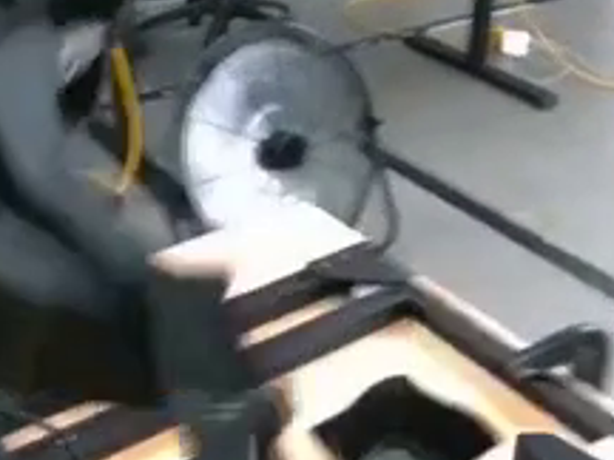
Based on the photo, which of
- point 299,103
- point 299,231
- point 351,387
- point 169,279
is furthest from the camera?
point 299,103

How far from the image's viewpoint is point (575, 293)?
2238 mm

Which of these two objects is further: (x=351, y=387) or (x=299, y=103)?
(x=299, y=103)

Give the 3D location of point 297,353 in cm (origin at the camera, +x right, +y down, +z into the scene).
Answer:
(-0.7, 8.4, 62.1)

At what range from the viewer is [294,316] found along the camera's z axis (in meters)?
0.659

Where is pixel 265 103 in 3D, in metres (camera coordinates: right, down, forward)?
(-0.089, -0.269, 2.020)

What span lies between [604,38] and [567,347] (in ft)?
11.115

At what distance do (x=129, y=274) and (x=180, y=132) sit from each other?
5.922 ft

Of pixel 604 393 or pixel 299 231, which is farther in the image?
pixel 299 231

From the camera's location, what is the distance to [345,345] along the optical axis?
63.7 cm

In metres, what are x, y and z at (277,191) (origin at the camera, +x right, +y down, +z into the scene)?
(-0.066, -0.081, 2.057)

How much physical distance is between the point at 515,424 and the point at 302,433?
5.26 inches

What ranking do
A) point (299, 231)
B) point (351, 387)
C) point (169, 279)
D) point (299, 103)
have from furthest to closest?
point (299, 103) → point (299, 231) → point (351, 387) → point (169, 279)

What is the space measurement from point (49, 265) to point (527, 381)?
0.478 meters

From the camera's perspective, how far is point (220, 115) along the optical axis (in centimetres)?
196.8

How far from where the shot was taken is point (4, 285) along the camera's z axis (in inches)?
6.14

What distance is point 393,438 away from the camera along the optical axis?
55.1cm

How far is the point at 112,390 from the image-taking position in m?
0.168

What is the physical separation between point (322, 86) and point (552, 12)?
2226 millimetres

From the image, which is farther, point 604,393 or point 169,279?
point 604,393

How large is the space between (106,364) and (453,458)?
0.405 meters

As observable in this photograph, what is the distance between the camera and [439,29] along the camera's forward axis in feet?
12.117

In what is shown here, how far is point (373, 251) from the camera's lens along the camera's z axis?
27.97 inches
